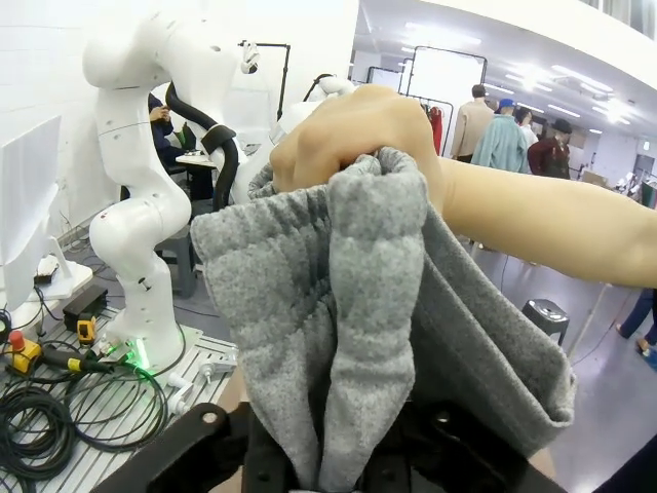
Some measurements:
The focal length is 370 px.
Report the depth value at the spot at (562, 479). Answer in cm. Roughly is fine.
132
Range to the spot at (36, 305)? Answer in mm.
766
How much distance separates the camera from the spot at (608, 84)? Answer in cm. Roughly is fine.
378
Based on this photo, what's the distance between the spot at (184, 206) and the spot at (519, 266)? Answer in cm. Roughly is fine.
381
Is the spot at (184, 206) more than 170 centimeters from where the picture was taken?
No.
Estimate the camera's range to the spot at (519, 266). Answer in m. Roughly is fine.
3.68
